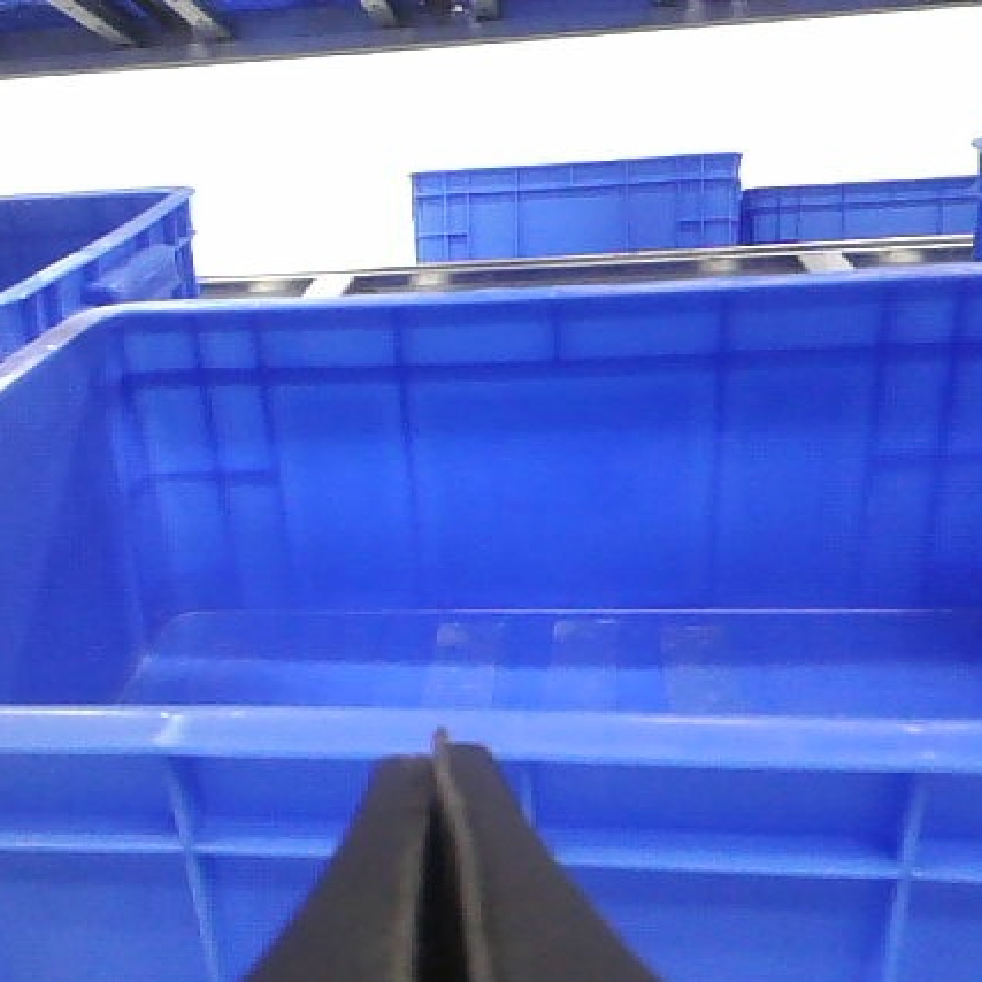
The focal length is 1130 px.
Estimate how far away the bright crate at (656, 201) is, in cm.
146.0
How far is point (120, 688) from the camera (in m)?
0.518
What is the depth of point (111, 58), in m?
2.101
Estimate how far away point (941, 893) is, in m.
0.211
